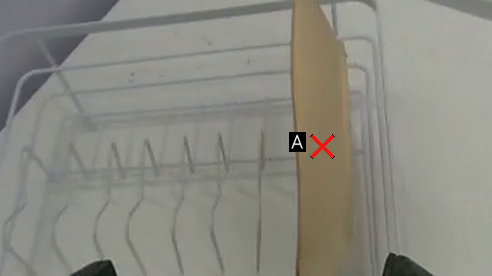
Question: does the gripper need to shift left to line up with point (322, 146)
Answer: No

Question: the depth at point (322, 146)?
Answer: Approx. 325 mm

